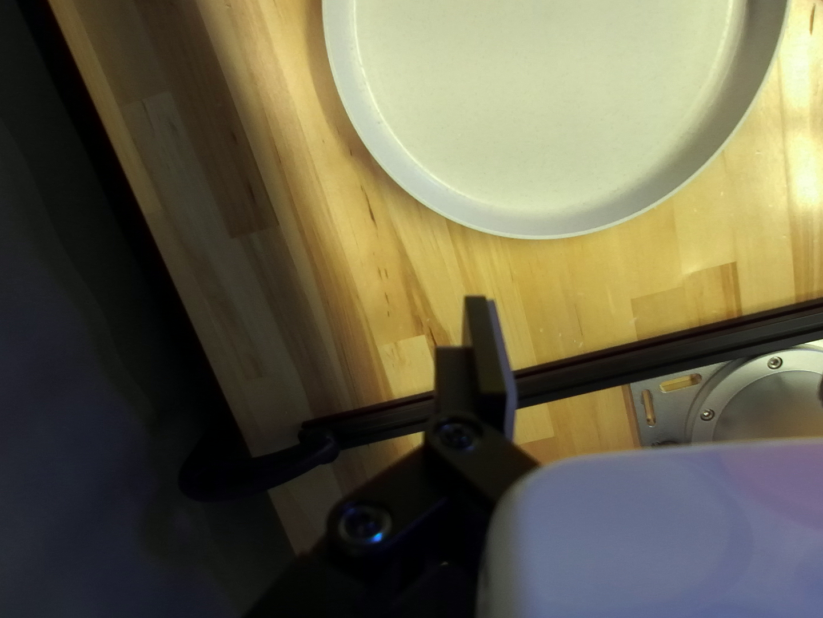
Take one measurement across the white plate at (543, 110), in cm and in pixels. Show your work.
True size ≈ 22.5 cm
Opposite edges: (351, 119), (742, 119)
Apparent size = 742 − 351 = 391 px
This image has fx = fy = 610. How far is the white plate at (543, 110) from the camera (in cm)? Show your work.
Distance = focal length × true size ÷ apparent size = 610 × 22.5 ÷ 391 = 35.1 cm
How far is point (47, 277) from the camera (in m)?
0.423
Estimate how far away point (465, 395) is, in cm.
12.0
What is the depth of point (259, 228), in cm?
39.6
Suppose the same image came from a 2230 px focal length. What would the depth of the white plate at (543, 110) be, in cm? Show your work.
Distance = focal length × true size ÷ apparent size = 2230 × 22.5 ÷ 391 = 128.3 cm
